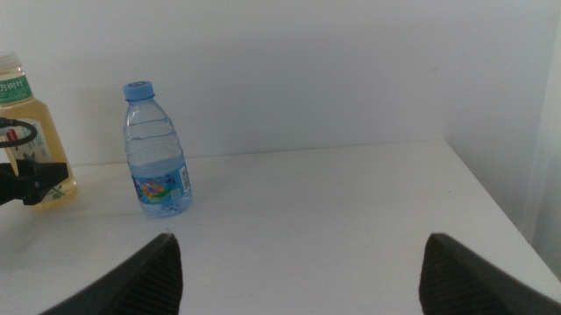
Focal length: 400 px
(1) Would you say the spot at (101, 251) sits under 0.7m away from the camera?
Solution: yes
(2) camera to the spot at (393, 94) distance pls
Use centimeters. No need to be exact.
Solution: 61
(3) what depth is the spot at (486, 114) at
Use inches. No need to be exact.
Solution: 24
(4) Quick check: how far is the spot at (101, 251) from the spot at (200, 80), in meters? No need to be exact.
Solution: 0.29
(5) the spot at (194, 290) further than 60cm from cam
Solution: no
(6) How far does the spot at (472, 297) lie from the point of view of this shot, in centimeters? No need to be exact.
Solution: 9
